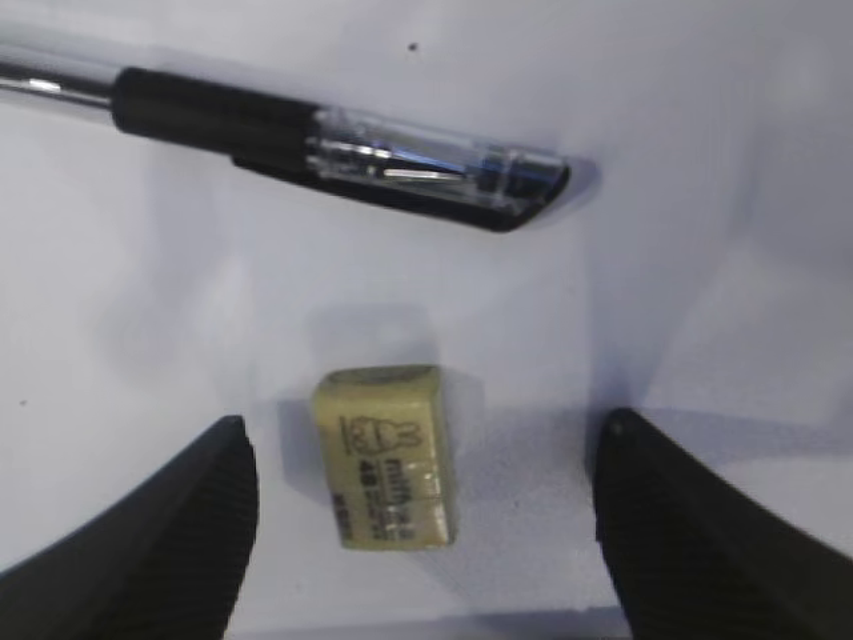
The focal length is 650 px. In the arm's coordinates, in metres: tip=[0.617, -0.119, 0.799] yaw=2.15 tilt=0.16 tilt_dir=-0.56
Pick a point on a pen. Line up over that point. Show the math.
Pen: at (335, 148)
Where the gripper would land: (422, 431)
Offset right in the image ≈ -0.013 m
Offset up in the image ≈ 0.053 m
Image right, in the arm's axes = (cos(yaw), sin(yaw)) = (cos(2.15), sin(2.15)) = (-0.547, 0.837)
Image up, in the arm's axes = (-sin(yaw), cos(yaw)) = (-0.837, -0.547)
Move = offset right × image right + offset up × image up = -0.013 × (-0.547, 0.837) + 0.053 × (-0.837, -0.547) = (-0.037, -0.040) m
Goal = tip + move = (0.617, -0.119) + (-0.037, -0.040) = (0.580, -0.159) m
Length of the move = √((-0.037)² + (-0.040)²) = 0.054 m
Lined up to begin with (within 0.02 m)? 0.054 ≥ 0.02, so no
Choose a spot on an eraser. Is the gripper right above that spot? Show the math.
Eraser: at (388, 455)
Where the gripper would land: (422, 431)
Offset right in the image ≈ -0.005 m
Offset up in the image ≈ 0.002 m
Image right, in the arm's axes = (cos(yaw), sin(yaw)) = (cos(2.15), sin(2.15)) = (-0.547, 0.837)
Image up, in the arm's axes = (-sin(yaw), cos(yaw)) = (-0.837, -0.547)
Move = offset right × image right + offset up × image up = -0.005 × (-0.547, 0.837) + 0.002 × (-0.837, -0.547) = (0.001, -0.005) m
Goal = tip + move = (0.617, -0.119) + (0.001, -0.005) = (0.618, -0.124) m
Length of the move = √(0.001² + (-0.005)²) = 0.005 m
Lined up (within 0.02 m)? 0.005 < 0.02, so yes
